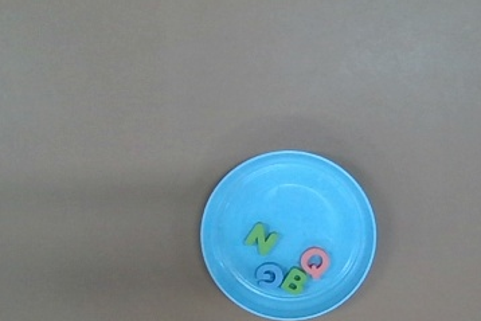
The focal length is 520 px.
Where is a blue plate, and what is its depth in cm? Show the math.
Position in the image: (288, 227)
Opposite edges: (200, 235), (375, 235)
Apparent size = 375 - 200 = 175 px
True size: about 19.8 cm
Depth = focal length * true size / apparent size = 520 * 19.8 / 175 = 58.8 cm
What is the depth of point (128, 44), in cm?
56.3
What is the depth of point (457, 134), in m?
0.581
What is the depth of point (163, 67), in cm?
56.9
